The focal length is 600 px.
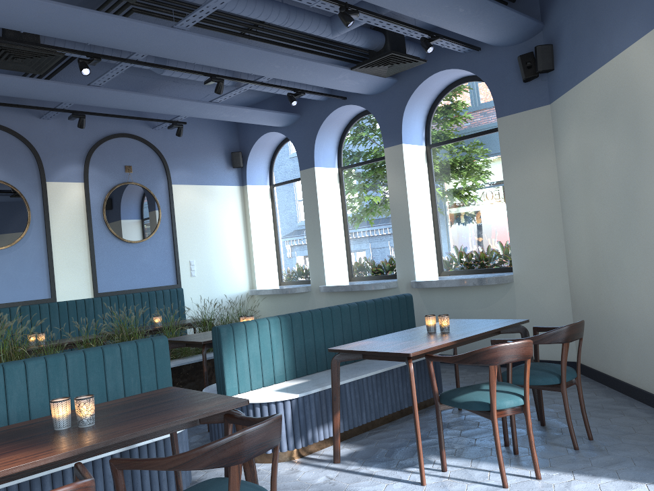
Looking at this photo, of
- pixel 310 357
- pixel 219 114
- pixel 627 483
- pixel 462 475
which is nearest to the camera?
pixel 627 483

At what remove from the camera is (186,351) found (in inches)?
245

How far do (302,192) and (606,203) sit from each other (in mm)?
4599

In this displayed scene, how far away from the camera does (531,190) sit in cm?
618

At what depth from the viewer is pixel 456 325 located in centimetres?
451

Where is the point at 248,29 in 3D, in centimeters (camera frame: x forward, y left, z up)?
(621, 82, 224)

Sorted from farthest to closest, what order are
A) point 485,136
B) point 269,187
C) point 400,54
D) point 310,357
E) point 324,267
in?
point 269,187, point 324,267, point 485,136, point 400,54, point 310,357

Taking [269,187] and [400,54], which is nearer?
[400,54]

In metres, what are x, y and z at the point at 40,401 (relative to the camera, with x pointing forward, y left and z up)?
(3.32, 1.60, -0.87)

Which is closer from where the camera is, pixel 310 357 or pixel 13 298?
pixel 310 357

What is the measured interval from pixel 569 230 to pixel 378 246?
9.98ft

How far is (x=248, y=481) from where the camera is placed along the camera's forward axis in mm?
2454

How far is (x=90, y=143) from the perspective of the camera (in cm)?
802

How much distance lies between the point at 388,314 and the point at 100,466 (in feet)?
9.69

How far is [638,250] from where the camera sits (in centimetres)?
453

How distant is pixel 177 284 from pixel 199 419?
6.28 metres

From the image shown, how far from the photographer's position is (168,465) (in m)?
2.01

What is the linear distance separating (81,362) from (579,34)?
4.72 metres

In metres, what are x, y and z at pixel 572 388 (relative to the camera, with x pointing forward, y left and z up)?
(5.31, -2.18, -1.27)

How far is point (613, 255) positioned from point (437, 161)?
304 centimetres

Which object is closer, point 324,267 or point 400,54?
point 400,54

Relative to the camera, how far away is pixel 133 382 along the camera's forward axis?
370 centimetres

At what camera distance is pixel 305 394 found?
4.10 meters
